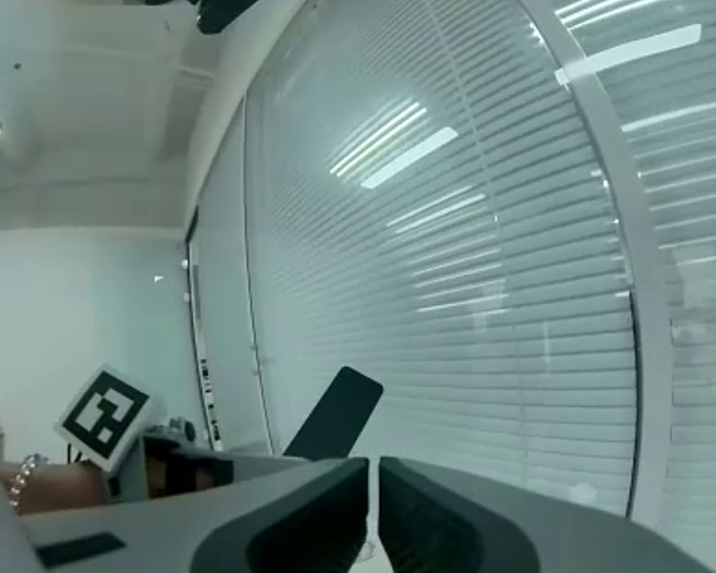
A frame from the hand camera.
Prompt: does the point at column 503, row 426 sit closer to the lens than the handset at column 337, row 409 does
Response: No.

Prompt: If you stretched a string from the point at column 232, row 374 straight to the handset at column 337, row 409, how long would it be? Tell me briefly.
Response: ~46.2 inches

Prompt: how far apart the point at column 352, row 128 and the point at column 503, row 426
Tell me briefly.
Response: About 25.8 inches.

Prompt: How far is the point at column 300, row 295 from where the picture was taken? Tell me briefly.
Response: 29.3 inches from the camera.

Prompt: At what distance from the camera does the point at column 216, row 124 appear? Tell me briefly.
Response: It's 62.8 inches away.

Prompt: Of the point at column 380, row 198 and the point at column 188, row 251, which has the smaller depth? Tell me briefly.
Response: The closer one is the point at column 380, row 198.

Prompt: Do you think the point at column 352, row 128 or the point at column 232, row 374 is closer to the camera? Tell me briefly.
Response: Looks like the point at column 352, row 128.

